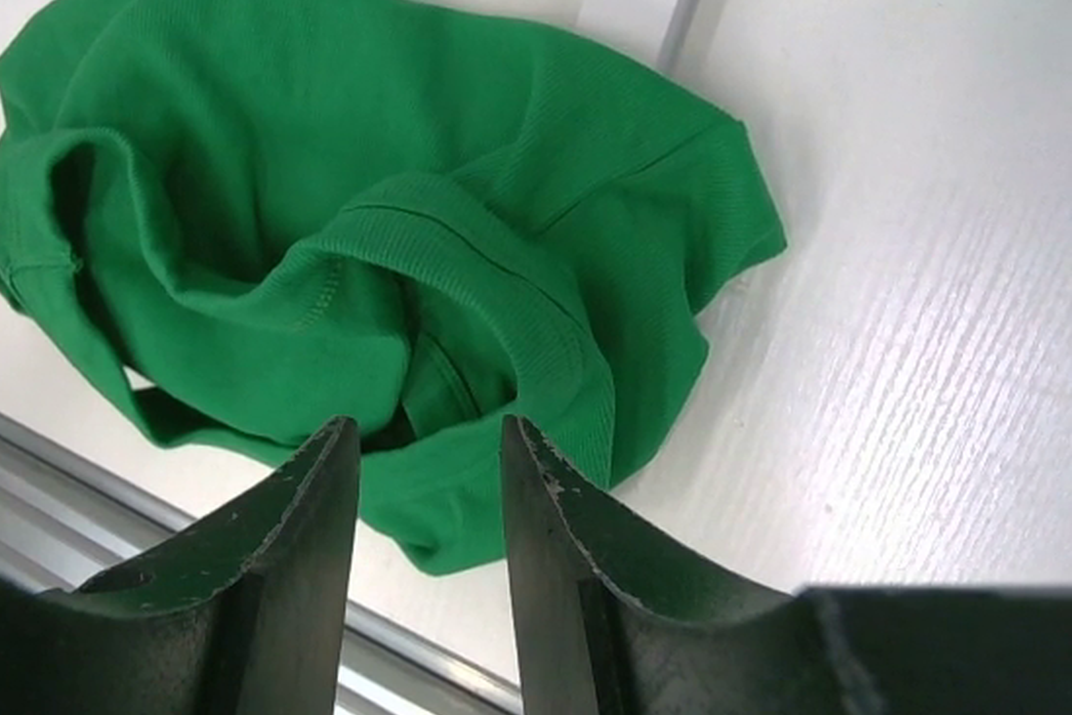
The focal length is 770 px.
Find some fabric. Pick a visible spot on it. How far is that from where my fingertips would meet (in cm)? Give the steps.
Where the fingertips would meet: at (428, 431), depth ≈ 14.9 cm
Fabric: at (288, 192), depth ≈ 28.3 cm
Forward = object depth - fingertip depth = 28.3 - 14.9 = 13.4 cm
Right of the fingertips ≈ -5.5 cm
Down from the fingertips ≈ -7.0 cm
Total distance = √(forward² + right² + down²) = √(13.4² + (-5.5)² + (-7.0)²) = 16.1 cm
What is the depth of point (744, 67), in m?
0.242
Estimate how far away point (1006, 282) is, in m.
0.222
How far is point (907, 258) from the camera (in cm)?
23.1
